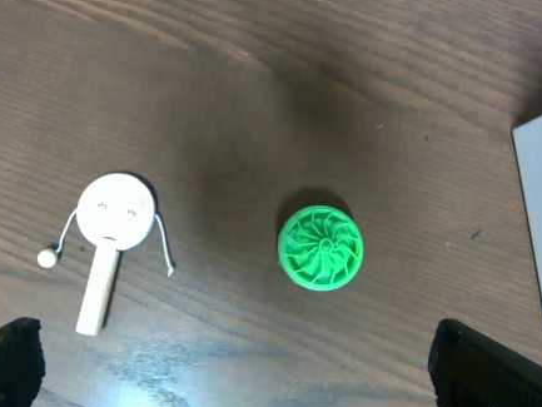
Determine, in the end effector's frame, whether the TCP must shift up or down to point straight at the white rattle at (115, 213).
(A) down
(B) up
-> (A) down
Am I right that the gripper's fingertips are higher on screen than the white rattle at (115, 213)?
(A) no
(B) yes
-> (A) no
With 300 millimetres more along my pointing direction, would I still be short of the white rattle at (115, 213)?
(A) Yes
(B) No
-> (B) No
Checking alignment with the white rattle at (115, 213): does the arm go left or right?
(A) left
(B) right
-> (A) left
